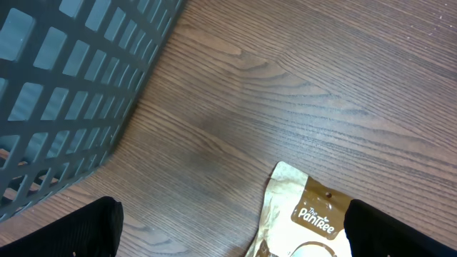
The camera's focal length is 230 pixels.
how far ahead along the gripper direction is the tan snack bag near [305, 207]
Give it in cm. 14.8
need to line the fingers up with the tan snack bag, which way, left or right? right
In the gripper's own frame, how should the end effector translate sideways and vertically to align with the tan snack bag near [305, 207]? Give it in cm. right 9.6, then down 14.4
